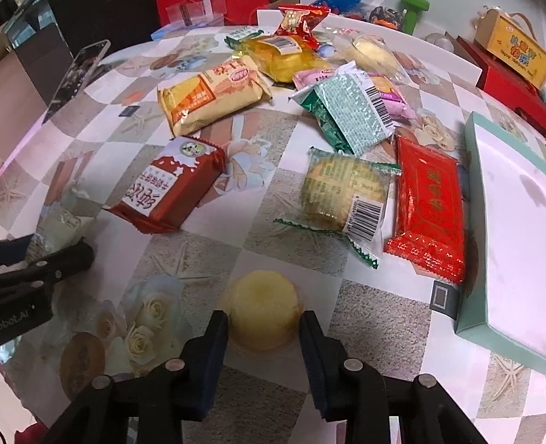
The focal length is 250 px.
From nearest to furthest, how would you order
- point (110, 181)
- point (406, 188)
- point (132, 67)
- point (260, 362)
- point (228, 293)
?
point (260, 362) → point (228, 293) → point (406, 188) → point (110, 181) → point (132, 67)

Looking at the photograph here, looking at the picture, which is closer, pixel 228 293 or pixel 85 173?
pixel 228 293

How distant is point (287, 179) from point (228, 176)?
1.67 inches

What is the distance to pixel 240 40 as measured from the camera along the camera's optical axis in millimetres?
270

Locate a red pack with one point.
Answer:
(166, 188)

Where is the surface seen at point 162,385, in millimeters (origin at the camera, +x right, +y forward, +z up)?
(-33, 58, -47)

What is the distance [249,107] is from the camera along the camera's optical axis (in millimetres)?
219

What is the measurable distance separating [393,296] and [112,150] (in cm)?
26.3

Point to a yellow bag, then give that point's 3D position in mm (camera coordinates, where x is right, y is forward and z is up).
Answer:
(211, 97), at (-49, 187, 104)

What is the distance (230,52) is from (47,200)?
11.73 inches

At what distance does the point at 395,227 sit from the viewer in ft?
0.498

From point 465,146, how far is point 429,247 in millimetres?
163

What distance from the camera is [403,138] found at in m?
0.188

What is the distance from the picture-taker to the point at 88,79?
265 millimetres

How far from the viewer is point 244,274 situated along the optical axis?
0.461ft

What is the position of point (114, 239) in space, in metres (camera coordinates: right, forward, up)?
(-0.114, 0.156, -0.010)

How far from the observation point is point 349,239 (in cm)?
13.5

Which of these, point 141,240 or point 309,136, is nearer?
point 141,240

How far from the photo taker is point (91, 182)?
0.187 meters
